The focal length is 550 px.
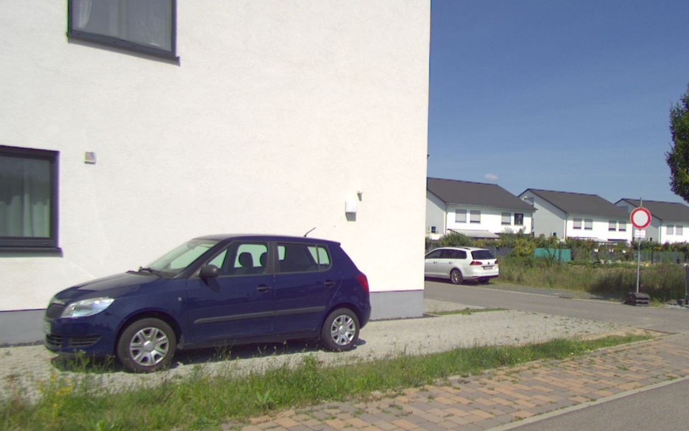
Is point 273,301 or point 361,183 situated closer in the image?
point 273,301

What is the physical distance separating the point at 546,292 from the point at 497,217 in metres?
45.5

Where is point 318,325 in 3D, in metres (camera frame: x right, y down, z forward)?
(-0.32, 1.36, 7.03)

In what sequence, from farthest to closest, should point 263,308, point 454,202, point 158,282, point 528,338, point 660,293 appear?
point 454,202 > point 660,293 > point 528,338 > point 263,308 > point 158,282

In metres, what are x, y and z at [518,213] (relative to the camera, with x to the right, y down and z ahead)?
(20.76, -0.30, 64.11)

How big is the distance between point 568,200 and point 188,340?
72800 mm

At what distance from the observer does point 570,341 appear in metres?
7.67

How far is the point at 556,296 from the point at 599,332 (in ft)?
24.1

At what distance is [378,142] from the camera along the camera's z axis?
35.3 feet

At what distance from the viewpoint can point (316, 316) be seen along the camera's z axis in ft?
23.0

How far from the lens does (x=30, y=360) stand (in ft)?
20.4

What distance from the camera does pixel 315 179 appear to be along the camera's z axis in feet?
32.8

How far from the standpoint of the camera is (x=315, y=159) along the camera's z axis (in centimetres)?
1001

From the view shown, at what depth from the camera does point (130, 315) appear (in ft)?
19.0

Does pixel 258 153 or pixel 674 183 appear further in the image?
pixel 674 183

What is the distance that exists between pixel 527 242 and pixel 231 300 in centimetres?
4334

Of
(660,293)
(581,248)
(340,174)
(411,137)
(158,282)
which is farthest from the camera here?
(581,248)

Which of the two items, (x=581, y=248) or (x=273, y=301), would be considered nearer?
(x=273, y=301)

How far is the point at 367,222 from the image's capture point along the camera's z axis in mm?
10619

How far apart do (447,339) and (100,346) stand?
15.9ft

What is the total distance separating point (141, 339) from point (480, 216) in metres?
57.8

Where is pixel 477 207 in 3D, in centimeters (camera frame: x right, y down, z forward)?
(1492, -88, 6072)

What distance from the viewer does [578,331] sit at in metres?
9.31
